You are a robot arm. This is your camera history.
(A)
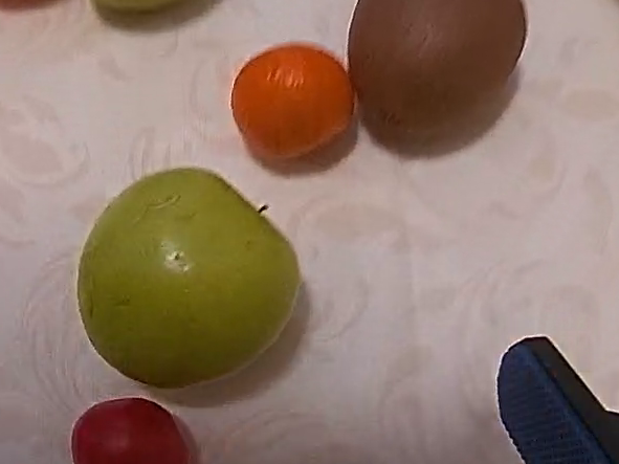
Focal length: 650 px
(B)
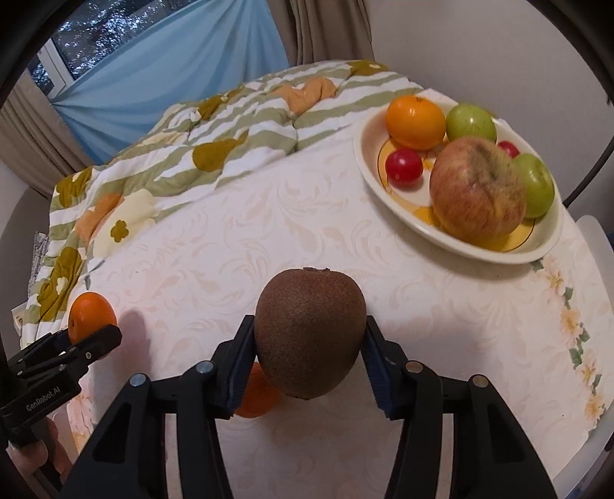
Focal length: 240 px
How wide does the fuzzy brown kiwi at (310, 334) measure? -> 4.8 cm
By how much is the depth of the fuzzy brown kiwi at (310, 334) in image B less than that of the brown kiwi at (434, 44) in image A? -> 8.3 cm
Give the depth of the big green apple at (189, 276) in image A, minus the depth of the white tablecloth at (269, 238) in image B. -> -4.5 cm
